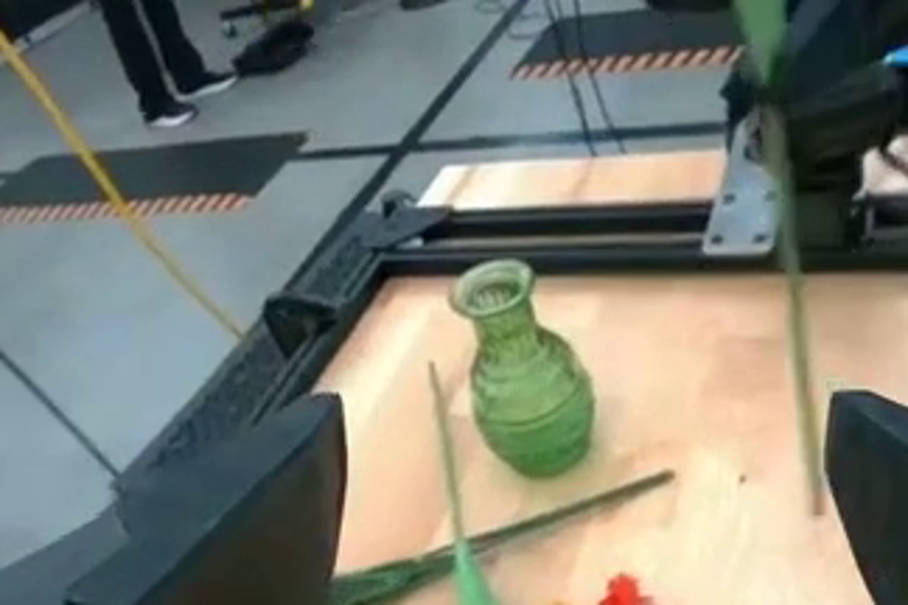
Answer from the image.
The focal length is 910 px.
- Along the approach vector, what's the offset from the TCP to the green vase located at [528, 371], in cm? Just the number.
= 38.3
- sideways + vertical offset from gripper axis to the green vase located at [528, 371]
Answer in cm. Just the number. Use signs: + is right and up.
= (0.4, -16.9)
